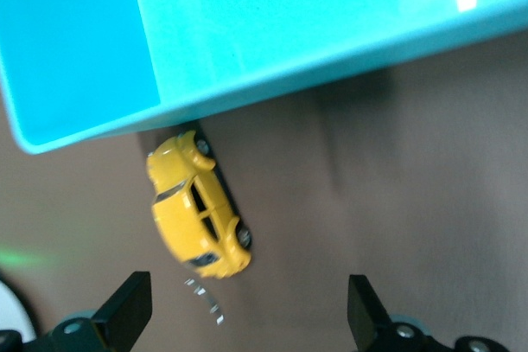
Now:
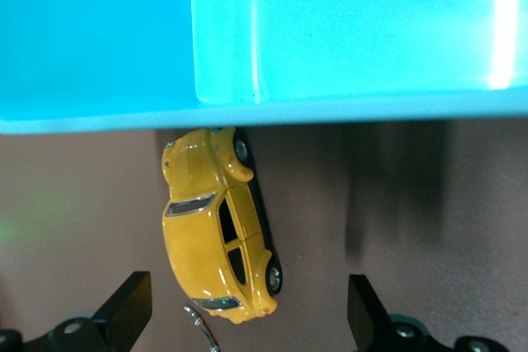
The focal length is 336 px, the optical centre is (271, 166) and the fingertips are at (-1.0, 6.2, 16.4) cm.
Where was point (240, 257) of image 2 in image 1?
[211, 222]
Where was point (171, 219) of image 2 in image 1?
[158, 204]
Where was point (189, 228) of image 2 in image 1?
[171, 208]
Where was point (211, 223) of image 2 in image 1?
[186, 200]
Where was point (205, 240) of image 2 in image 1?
[183, 213]
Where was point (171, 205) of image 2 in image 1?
[158, 196]
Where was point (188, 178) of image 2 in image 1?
[167, 173]
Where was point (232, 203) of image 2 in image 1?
[200, 184]
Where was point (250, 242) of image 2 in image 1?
[218, 211]
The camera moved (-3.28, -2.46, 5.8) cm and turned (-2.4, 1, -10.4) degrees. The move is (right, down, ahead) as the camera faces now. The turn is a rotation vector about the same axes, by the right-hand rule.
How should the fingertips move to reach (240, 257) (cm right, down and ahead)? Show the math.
In image 1: (211, 222)
Lens distortion: small
Without the rotation = (211, 222) rotated by (2.4, -1, 10.4) degrees = (197, 196)
Disparity in y = 196 - 257 = -61 px
Pixels from centre = 196 - 166 = 30 px
Depth = (focal length * move down - pixels from centre * move ahead) / disparity = (336 * (-2.46) - 30 * 5.8) / (-61) = (-826.56 - 174) / (-61) = -1000.56 / (-61) = 16.4 cm
Right of the camera = (x - centre x) * depth / focal length = (240 - 271) * 16.4 / 336 = -1.5 cm
Down from the camera = (y - centre y) * depth / focal length = (257 - 166) * 16.4 / 336 = 4.4 cm
Offset = (right, down, depth) - fingertips = (-1.5, 4.4, 16.4) - (-1.0, 6.2, 16.4) = (-0.5, -1.8, 0.0) cm
Is that point where the fingertips would close? maybe
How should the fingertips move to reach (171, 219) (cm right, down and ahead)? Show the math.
In image 1: (158, 204)
Lens distortion: small
Without the rotation = (158, 204) rotated by (2.4, -1, 10.4) degrees = (148, 168)
Disparity in y = 168 - 219 = -51 px
Pixels from centre = 168 - 166 = 2 px
Depth = (focal length * move down - pixels from centre * move ahead) / disparity = (336 * (-2.46) - 2 * 5.8) / (-51) = (-826.56 - 11.6) / (-51) = -838.16 / (-51) = 16.4 cm
Right of the camera = (x - centre x) * depth / focal length = (171 - 271) * 16.4 / 336 = -4.9 cm
Down from the camera = (y - centre y) * depth / focal length = (219 - 166) * 16.4 / 336 = 2.6 cm
Offset = (right, down, depth) - fingertips = (-4.9, 2.6, 16.4) - (-1.0, 6.2, 16.4) = (-3.9, -3.6, 0.0) cm
Is that point where the fingertips would close? no
